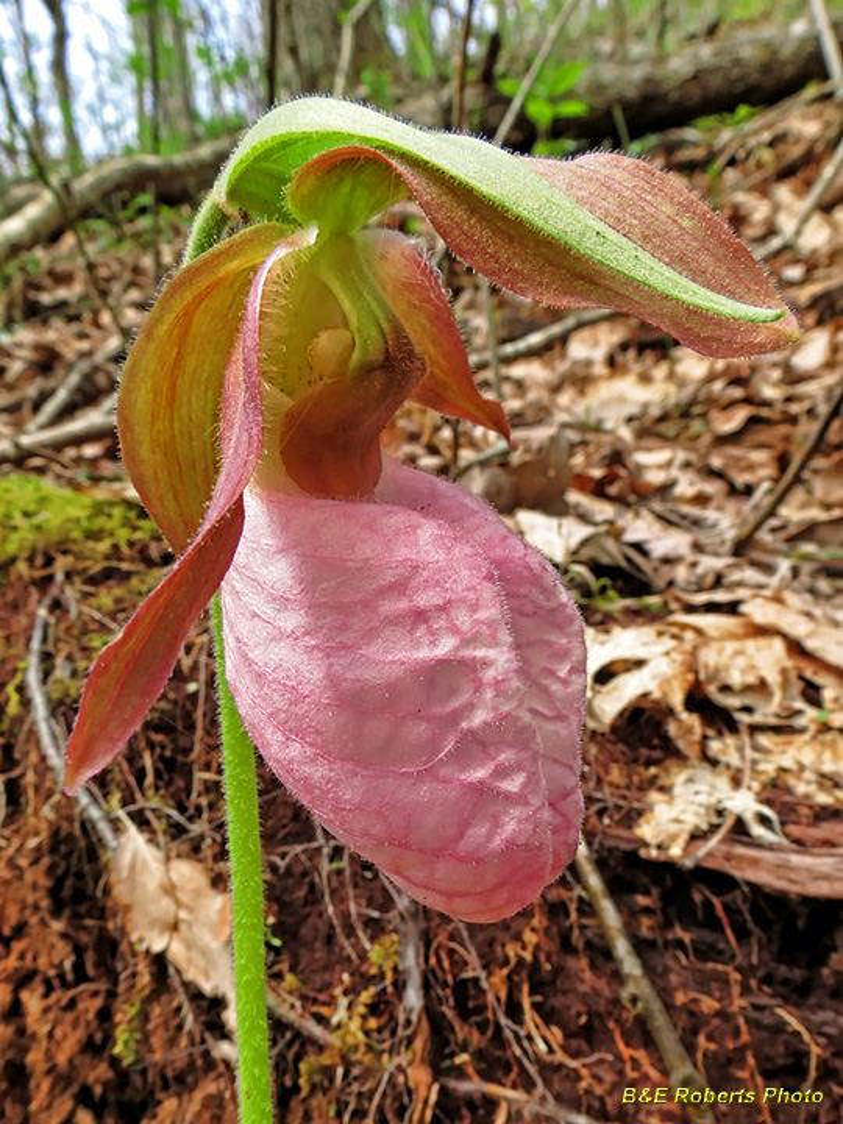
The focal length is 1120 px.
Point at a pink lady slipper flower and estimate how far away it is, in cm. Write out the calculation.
Location: (359, 534)
Endpoints: (353, 846), (422, 135)
Apparent size = √((422 − 353)² + (846 − 135)²) = 714 px
True size ≈ 8.0 cm
Depth = focal length × true size / apparent size = 1120 × 8.0 / 714 = 12.5 cm
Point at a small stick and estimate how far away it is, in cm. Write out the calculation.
Location: (640, 984)
Endpoints: (581, 840), (706, 1121)
Apparent size = √((706 − 581)² + (1121 − 840)²) = 308 px
True size ≈ 5.2 cm
Depth = focal length × true size / apparent size = 1120 × 5.2 / 308 = 18.9 cm
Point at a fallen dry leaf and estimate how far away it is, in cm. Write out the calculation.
Location: (175, 915)
Endpoints: (122, 837), (231, 1029)
Apparent size = √((231 − 122)² + (1029 − 837)²) = 221 px
True size ≈ 4.0 cm
Depth = focal length × true size / apparent size = 1120 × 4.0 / 221 = 20.3 cm
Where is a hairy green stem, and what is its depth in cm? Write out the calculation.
Location: (245, 898)
Endpoints: (217, 594), (259, 1123)
Apparent size = √((259 − 217)² + (1123 − 594)²) = 531 px
True size ≈ 7.0 cm
Depth = focal length × true size / apparent size = 1120 × 7.0 / 531 = 14.8 cm
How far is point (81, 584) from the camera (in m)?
0.256
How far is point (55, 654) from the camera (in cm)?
23.6
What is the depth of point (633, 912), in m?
0.201
